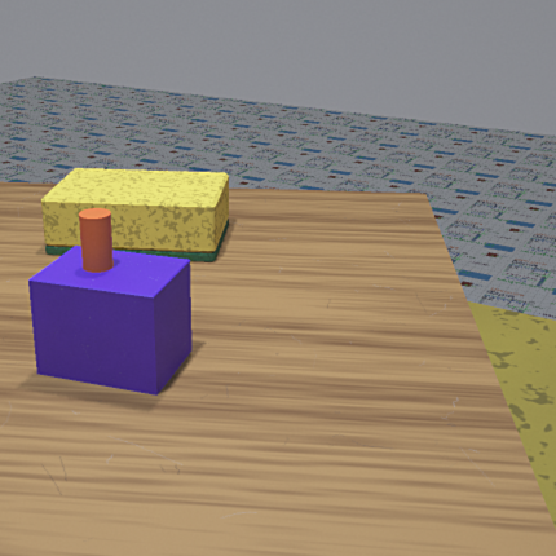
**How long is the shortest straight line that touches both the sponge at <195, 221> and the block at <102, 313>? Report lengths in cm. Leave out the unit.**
10.3

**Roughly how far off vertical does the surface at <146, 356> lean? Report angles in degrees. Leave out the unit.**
0

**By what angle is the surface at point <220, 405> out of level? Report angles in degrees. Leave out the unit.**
0

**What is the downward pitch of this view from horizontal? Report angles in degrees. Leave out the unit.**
23

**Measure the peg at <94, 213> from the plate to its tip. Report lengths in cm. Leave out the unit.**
2.6

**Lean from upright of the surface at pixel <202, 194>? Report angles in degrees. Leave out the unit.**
90

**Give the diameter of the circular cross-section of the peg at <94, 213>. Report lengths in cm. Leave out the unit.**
1.4

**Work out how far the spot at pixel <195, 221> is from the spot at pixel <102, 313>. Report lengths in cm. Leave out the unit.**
15.5

